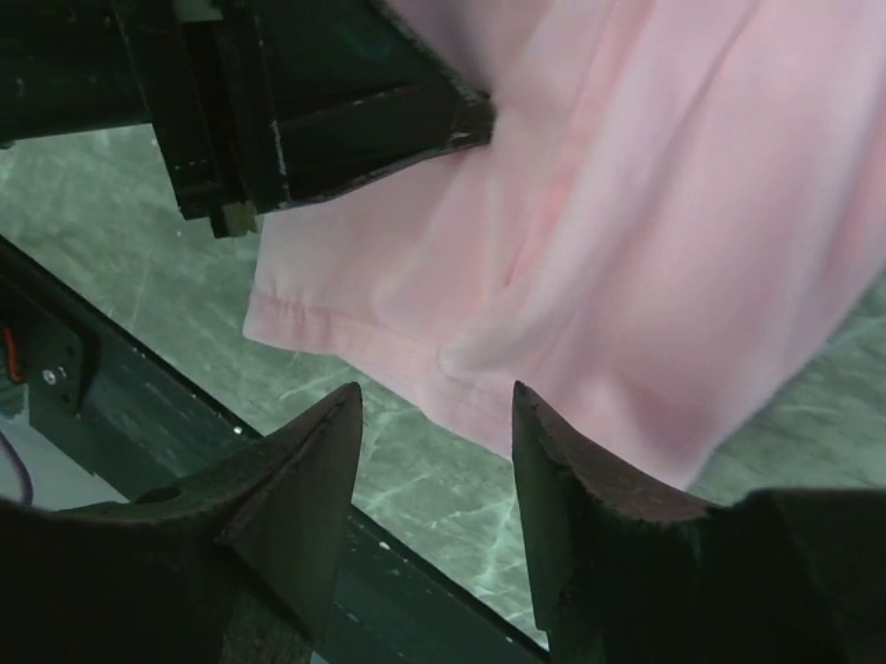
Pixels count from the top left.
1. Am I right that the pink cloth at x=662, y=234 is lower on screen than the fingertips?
no
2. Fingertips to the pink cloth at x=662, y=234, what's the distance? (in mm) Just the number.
96
